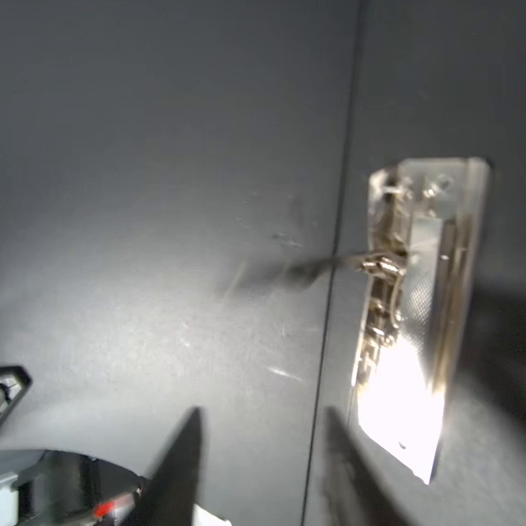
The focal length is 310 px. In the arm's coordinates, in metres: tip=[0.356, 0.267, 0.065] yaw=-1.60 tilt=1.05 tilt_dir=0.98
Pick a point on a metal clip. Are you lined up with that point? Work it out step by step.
Metal clip: pixel (413, 313)
Where the gripper would land if it went straight down: (370, 382)
Gap right in the picture ≈ 0.019 m
Gap up in the picture ≈ 0.029 m
Picture right, in the arm's axes = (cos(yaw), sin(yaw)) = (cos(-1.60), sin(-1.60)) = (-0.029, -1.000)
Picture up, in the arm's axes = (-sin(yaw), cos(yaw)) = (1.000, -0.029)
Move = gap right × picture right + gap up × picture up = 0.019 × (-0.029, -1.000) + 0.029 × (1.000, -0.029) = (0.028, -0.020) m
New position = tip + move = (0.356, 0.267) + (0.028, -0.020) = (0.384, 0.247) m
Distance to move = √(0.028² + (-0.020)²) = 0.034 m
Lined up (within 0.02 m)? 0.034 ≥ 0.02, so no
